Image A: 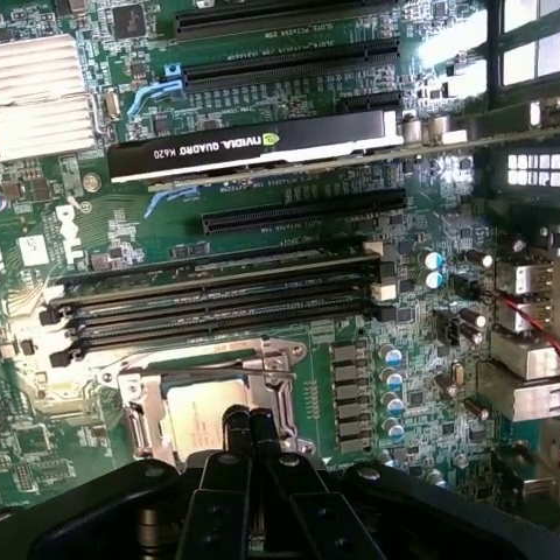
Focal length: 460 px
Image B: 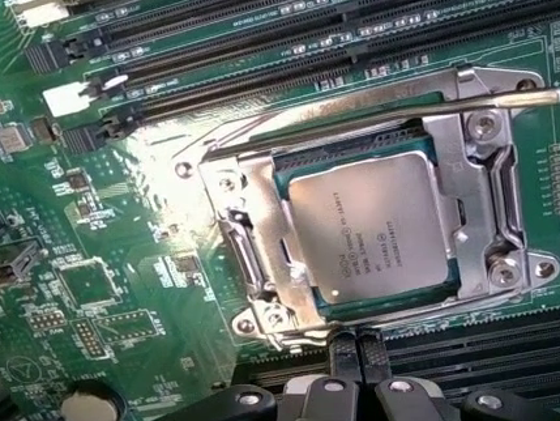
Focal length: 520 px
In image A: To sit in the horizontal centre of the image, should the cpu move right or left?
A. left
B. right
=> B.
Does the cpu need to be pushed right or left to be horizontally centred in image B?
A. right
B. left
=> B.
